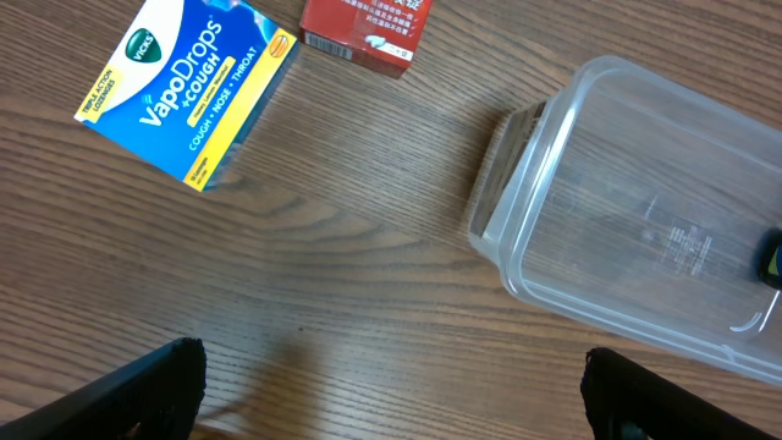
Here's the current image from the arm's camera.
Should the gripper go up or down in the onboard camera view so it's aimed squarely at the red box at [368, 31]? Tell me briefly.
Up, as the camera sees it.
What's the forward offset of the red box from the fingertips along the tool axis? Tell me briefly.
19.9 centimetres forward.
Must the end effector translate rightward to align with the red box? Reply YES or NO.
NO
